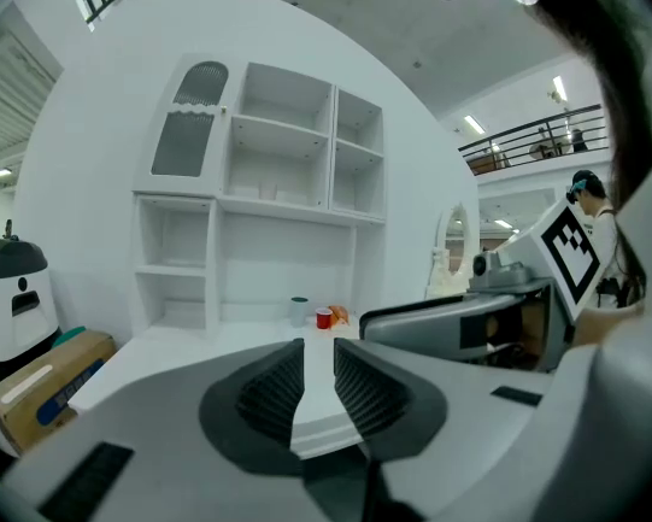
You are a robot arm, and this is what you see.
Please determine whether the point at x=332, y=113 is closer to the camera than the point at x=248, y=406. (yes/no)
No.
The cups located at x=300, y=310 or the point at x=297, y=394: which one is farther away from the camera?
cups located at x=300, y=310
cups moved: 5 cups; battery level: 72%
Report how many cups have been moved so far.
5 cups
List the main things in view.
Gripper fingers, white desk with shelves, cups, orange item, cardboard box, black-and-white marker, mirror, railing, person
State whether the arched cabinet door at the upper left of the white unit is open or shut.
The arched door looks slightly open.
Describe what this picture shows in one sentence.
A wide-angle view past black gripper fingers shows a white desk with a hutch of mostly empty shelves, a few small items on the desktop, and a person standing off to the right.
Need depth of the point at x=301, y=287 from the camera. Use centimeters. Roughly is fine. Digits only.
91
